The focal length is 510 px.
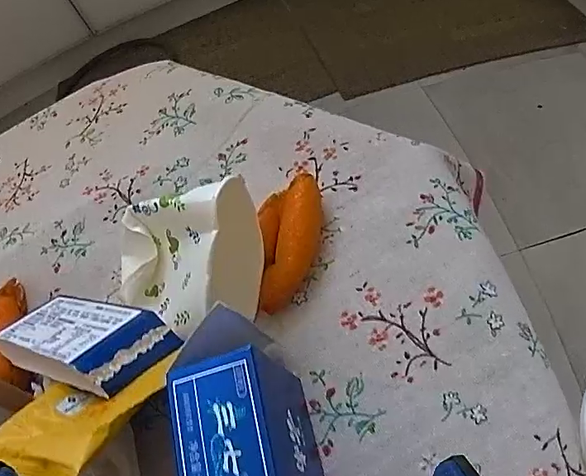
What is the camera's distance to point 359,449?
22.2 centimetres

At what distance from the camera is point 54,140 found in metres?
0.405

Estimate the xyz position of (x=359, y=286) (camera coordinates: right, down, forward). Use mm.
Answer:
(35, 25, 268)

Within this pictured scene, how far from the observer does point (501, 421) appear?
0.694 ft

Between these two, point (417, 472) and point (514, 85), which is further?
point (514, 85)

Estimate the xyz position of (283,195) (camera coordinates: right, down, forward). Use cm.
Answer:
(-0.5, -2.5, 29.6)

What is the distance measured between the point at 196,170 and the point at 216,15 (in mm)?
738

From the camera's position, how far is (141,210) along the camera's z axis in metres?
0.276

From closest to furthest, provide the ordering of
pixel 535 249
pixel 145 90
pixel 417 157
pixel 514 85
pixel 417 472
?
pixel 417 472, pixel 417 157, pixel 145 90, pixel 535 249, pixel 514 85

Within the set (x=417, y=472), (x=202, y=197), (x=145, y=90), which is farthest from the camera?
(x=145, y=90)

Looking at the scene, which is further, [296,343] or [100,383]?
[296,343]

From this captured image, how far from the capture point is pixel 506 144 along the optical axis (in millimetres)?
628

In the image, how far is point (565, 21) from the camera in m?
0.738

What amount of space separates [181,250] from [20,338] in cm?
10.4

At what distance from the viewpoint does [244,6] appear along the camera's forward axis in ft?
3.114

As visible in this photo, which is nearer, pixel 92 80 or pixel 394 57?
pixel 394 57

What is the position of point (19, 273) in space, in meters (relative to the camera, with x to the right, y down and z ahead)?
(-0.195, 0.021, 0.328)

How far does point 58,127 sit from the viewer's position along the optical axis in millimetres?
414

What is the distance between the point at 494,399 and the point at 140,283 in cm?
19.7

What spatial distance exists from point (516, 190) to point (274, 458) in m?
0.519

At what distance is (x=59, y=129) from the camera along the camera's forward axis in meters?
0.413

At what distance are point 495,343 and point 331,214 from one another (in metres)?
0.119

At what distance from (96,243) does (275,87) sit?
53.3cm
